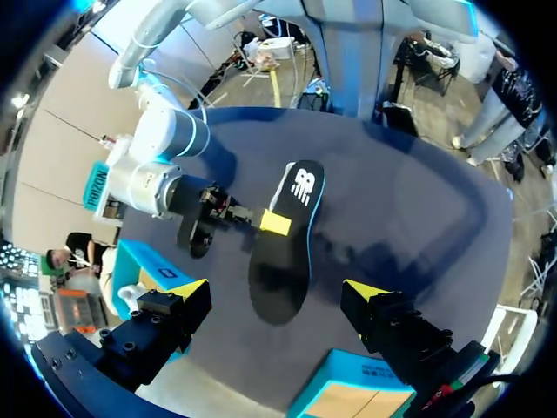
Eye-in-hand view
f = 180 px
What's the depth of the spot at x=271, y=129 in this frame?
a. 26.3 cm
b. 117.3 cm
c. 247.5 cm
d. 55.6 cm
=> d
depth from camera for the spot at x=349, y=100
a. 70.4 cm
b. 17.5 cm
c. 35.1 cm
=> a
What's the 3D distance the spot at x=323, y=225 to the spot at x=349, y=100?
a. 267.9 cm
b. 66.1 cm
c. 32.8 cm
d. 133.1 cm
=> b
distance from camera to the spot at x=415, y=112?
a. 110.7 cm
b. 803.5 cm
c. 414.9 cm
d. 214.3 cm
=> a
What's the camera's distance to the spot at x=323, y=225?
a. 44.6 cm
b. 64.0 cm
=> a
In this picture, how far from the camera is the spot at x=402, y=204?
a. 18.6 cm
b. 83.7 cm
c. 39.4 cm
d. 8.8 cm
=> c
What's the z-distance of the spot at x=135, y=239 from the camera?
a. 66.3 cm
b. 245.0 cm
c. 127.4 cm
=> a
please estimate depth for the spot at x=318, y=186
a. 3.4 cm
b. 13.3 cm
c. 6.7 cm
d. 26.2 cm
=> d
